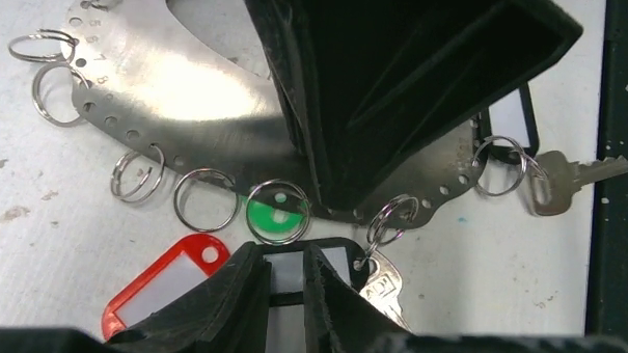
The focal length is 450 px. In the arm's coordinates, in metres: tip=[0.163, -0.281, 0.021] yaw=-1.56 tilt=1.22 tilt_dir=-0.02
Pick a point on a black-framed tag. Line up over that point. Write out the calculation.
Black-framed tag: pixel (288, 270)
Going straight down, the gripper lands at: (280, 258)
Error right in the image ≈ 0.003 m
Error up in the image ≈ -0.004 m
Image right, in the arm's axes = (cos(yaw), sin(yaw)) = (cos(-1.56), sin(-1.56)) = (0.011, -1.000)
Image up, in the arm's axes = (-sin(yaw), cos(yaw)) = (1.000, 0.011)
Move = error right * image right + error up * image up = 0.003 * (0.011, -1.000) + (-0.004) * (1.000, 0.011) = (-0.004, -0.003) m
New position = tip + move = (0.163, -0.281) + (-0.004, -0.003) = (0.159, -0.284) m
Distance to move = sqrt((-0.004)^2 + (-0.003)^2) = 0.005 m
Lined up to begin with (within 0.02 m)? 0.005 < 0.02, so yes
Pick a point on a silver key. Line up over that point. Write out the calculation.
Silver key: pixel (384, 283)
Going straight down, the gripper lands at: (280, 258)
Error right in the image ≈ 0.038 m
Error up in the image ≈ -0.008 m
Image right, in the arm's axes = (cos(yaw), sin(yaw)) = (cos(-1.56), sin(-1.56)) = (0.011, -1.000)
Image up, in the arm's axes = (-sin(yaw), cos(yaw)) = (1.000, 0.011)
Move = error right * image right + error up * image up = 0.038 * (0.011, -1.000) + (-0.008) * (1.000, 0.011) = (-0.008, -0.038) m
New position = tip + move = (0.163, -0.281) + (-0.008, -0.038) = (0.155, -0.319) m
Distance to move = sqrt((-0.008)^2 + (-0.038)^2) = 0.039 m
Lined up to begin with (within 0.02 m)? 0.039 >= 0.02, so no
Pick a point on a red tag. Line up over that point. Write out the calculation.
Red tag: pixel (156, 283)
Going straight down, the gripper lands at: (280, 258)
Error right in the image ≈ -0.042 m
Error up in the image ≈ -0.011 m
Image right, in the arm's axes = (cos(yaw), sin(yaw)) = (cos(-1.56), sin(-1.56)) = (0.011, -1.000)
Image up, in the arm's axes = (-sin(yaw), cos(yaw)) = (1.000, 0.011)
Move = error right * image right + error up * image up = -0.042 * (0.011, -1.000) + (-0.011) * (1.000, 0.011) = (-0.011, 0.042) m
New position = tip + move = (0.163, -0.281) + (-0.011, 0.042) = (0.152, -0.239) m
Distance to move = sqrt((-0.011)^2 + 0.042^2) = 0.043 m
Lined up to begin with (within 0.02 m)? 0.043 >= 0.02, so no
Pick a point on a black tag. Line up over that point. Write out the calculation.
Black tag: pixel (509, 123)
Going straight down, the gripper lands at: (280, 258)
Error right in the image ≈ 0.095 m
Error up in the image ≈ 0.059 m
Image right, in the arm's axes = (cos(yaw), sin(yaw)) = (cos(-1.56), sin(-1.56)) = (0.011, -1.000)
Image up, in the arm's axes = (-sin(yaw), cos(yaw)) = (1.000, 0.011)
Move = error right * image right + error up * image up = 0.095 * (0.011, -1.000) + 0.059 * (1.000, 0.011) = (0.060, -0.094) m
New position = tip + move = (0.163, -0.281) + (0.060, -0.094) = (0.223, -0.375) m
Distance to move = sqrt(0.060^2 + (-0.094)^2) = 0.112 m
Lined up to begin with (within 0.02 m)? 0.112 >= 0.02, so no
